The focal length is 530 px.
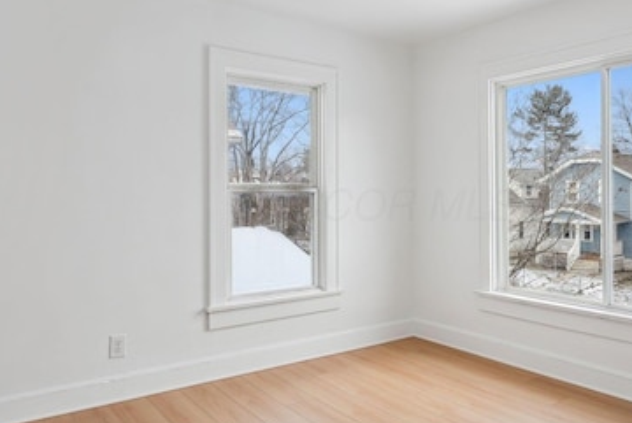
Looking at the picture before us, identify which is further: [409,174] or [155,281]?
[409,174]

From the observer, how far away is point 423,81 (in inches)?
182

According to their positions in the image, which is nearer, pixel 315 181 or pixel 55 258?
pixel 55 258

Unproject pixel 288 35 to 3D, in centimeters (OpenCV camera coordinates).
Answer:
(-18, -133, 408)

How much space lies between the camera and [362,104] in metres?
4.48

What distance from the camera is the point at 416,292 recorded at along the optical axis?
475 centimetres

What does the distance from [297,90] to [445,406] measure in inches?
101

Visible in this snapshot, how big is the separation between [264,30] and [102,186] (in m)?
1.56

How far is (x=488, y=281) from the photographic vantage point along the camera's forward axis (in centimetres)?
402

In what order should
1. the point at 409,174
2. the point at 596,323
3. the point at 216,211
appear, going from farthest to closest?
the point at 409,174, the point at 216,211, the point at 596,323

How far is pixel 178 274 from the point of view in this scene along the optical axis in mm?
3739

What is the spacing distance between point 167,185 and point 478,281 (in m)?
2.40

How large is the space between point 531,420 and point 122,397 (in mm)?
2469

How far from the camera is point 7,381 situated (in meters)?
3.28

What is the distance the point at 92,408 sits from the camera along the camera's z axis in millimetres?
3442

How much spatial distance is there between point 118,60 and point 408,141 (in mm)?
2380

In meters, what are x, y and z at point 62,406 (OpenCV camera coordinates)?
(-1.43, 1.12, 3.39)

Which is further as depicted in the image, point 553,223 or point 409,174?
point 409,174

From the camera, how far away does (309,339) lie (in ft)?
13.9

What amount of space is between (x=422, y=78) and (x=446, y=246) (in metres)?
1.52

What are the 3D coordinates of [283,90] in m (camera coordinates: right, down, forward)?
(-0.23, -0.94, 4.19)

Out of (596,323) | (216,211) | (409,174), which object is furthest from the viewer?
(409,174)

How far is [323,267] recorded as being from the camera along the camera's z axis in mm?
4348
